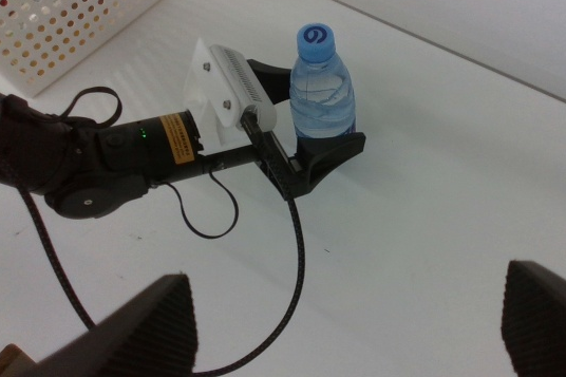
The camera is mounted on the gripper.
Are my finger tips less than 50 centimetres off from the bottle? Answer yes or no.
Yes.
